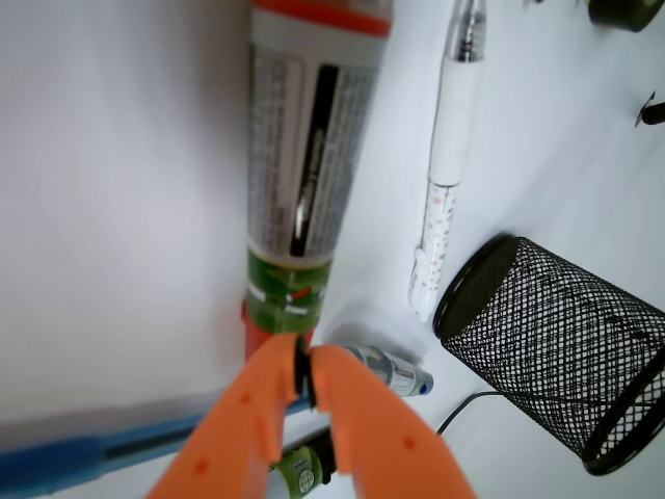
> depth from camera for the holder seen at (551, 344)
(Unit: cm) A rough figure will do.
approximately 18cm
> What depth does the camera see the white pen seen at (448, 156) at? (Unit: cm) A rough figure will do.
approximately 11cm
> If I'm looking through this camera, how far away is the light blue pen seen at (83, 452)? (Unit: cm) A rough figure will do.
approximately 8cm
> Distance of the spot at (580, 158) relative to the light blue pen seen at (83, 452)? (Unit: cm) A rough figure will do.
approximately 29cm
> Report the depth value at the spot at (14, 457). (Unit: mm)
approximately 70mm
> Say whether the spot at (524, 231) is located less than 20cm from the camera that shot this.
no
